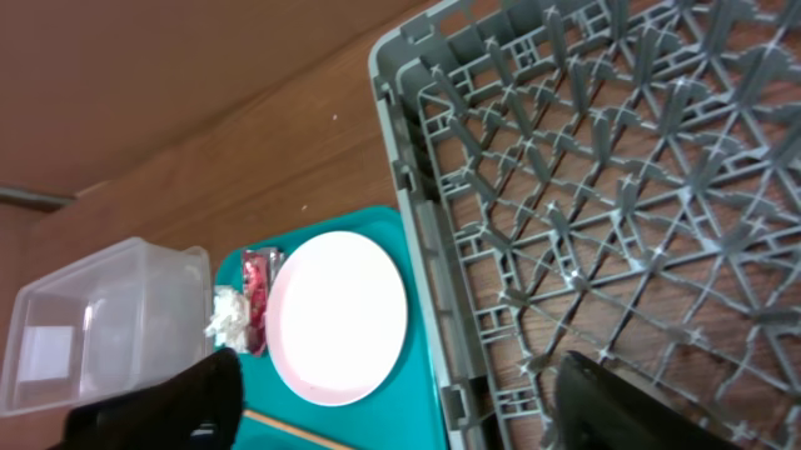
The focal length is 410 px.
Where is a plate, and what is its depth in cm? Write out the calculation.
Pixel: (338, 311)
Edge pixels: (337, 231), (337, 405)
Size in pixels = 405 - 231 = 174 px
Actual size ≈ 18.5 cm
Distance from the camera = focal length * actual size / size in pixels = 410 * 18.5 / 174 = 43.6 cm
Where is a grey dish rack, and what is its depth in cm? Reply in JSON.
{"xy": [623, 194], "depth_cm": 32.2}
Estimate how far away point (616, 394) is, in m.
0.07
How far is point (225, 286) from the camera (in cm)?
51.2
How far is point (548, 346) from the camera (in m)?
0.35
